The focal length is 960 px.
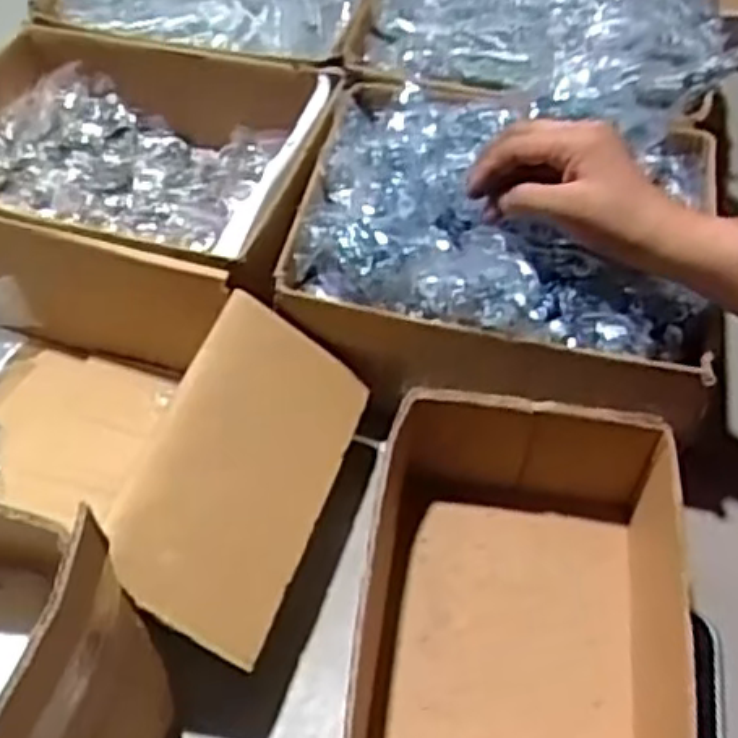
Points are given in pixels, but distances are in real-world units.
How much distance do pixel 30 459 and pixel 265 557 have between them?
0.238 metres

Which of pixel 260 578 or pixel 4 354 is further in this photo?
pixel 4 354

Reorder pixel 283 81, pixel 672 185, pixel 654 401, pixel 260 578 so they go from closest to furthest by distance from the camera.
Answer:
pixel 260 578, pixel 654 401, pixel 672 185, pixel 283 81

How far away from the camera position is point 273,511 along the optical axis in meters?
0.593

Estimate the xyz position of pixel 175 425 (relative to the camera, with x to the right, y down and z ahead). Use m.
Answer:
(-0.117, 0.034, 0.577)

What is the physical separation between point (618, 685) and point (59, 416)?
44.4cm

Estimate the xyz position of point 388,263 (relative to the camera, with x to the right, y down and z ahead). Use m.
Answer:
(0.013, -0.072, 0.659)

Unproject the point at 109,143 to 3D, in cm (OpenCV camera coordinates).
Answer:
(-24.0, -20.9, 88.1)

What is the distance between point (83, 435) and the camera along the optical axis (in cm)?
72.9

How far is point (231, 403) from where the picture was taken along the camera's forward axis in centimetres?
61.0

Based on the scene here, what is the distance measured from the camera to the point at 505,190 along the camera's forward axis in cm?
65.4

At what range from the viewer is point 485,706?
22.45 inches

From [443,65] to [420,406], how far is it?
382 mm

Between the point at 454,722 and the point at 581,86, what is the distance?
49.7cm

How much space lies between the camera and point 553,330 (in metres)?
0.645

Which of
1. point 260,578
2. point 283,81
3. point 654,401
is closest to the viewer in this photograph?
point 260,578

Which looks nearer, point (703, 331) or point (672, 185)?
point (703, 331)

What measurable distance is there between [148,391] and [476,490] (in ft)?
0.888

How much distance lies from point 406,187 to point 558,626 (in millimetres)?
324

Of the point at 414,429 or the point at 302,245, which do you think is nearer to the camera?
the point at 414,429

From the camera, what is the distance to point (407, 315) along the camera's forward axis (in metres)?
0.657

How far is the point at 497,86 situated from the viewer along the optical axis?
81.9 centimetres

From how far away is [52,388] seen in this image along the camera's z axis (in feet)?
2.453
